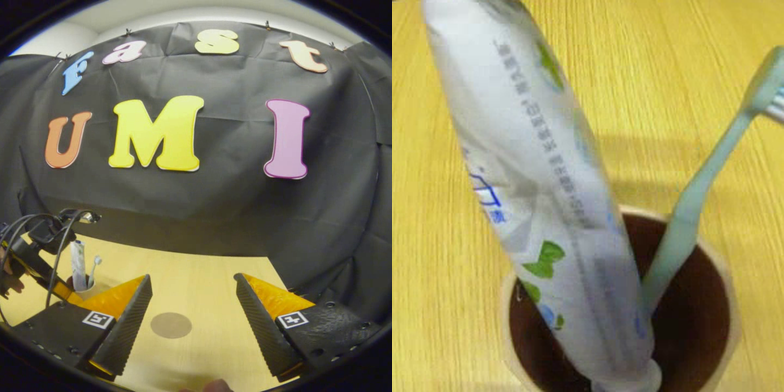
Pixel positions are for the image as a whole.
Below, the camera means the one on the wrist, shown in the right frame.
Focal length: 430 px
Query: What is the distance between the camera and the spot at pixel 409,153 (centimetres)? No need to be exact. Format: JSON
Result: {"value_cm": 27}
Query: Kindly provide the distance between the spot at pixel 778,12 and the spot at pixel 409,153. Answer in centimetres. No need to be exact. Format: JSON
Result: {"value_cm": 35}
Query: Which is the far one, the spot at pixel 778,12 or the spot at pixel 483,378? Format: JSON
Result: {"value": "spot at pixel 778,12"}
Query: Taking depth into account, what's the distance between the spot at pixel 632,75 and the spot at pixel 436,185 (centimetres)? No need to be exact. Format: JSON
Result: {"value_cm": 16}
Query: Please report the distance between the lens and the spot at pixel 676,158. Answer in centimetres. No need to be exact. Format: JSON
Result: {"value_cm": 26}
